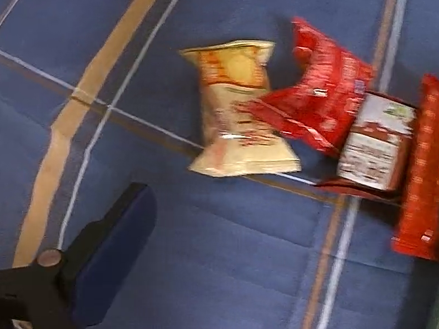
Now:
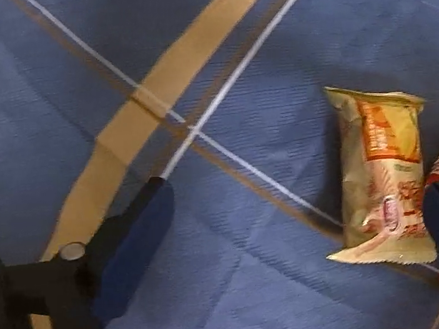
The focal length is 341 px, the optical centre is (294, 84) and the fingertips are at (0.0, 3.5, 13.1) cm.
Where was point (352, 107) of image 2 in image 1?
[194, 58]
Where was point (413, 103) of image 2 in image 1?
[253, 45]
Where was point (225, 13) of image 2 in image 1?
[127, 26]
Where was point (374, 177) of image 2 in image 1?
[208, 99]
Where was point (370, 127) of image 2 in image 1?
[204, 66]
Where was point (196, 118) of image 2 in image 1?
[111, 99]
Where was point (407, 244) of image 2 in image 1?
[254, 152]
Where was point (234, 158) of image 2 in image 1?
[136, 119]
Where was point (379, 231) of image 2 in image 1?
[216, 138]
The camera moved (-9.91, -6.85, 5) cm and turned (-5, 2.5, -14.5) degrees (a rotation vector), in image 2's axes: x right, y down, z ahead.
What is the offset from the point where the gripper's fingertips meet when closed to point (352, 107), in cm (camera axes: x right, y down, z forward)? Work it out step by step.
Match in image 1: (194, 58)
Lens distortion: small
With the camera's turn undone = (194, 58) rotated by (5, -2.5, 14.5) degrees = (190, 1)
Parallax in x = 190 - 352 = -162 px
Pixels from centre = 190 - 294 = -104 px
Depth = (focal length * move right - pixels from centre * move ahead) / parallax = (341 * (-9.91) - (-104) * 5) / (-162) = (-3379.31 - (-520)) / (-162) = -2859.31 / (-162) = 17.7 cm
Right of the camera = (x - centre x) * depth / focal length = (352 - 294) * 17.7 / 341 = 3.0 cm
Down from the camera = (y - centre y) * depth / focal length = (107 - 84) * 17.7 / 341 = 1.2 cm
From the fingertips = (right, down, depth) - fingertips = (3.0, 1.2, 17.7) - (0.0, 3.5, 13.1) = (3.0, -2.3, 4.6) cm
Would closing now pinch that exact spot? no
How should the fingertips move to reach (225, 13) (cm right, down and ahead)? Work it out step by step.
Match in image 1: (127, 26)
Lens distortion: too large to triangulate
Depth ~ 22.1 cm
Right of the camera ~ -4.6 cm
Down from the camera ~ -4.8 cm
From the fingertips = (right, down, depth) - fingertips = (-4.6, -4.8, 22.1) - (0.0, 3.5, 13.1) = (-4.6, -8.3, 9.0) cm
Would closing now pinch that exact spot? no
